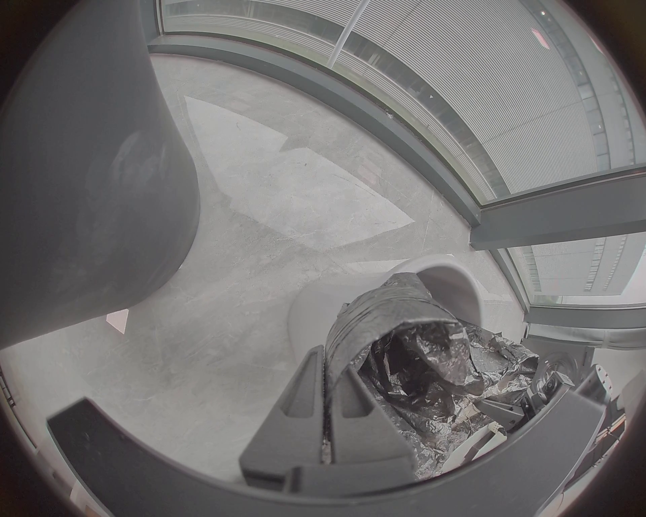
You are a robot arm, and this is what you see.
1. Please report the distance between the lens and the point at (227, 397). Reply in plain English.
Roughly 10.1 inches.
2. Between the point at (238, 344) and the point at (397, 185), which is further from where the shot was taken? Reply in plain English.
The point at (397, 185), by depth.
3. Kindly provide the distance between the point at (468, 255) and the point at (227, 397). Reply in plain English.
~32.2 inches
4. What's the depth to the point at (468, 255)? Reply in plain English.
Roughly 20.8 inches.
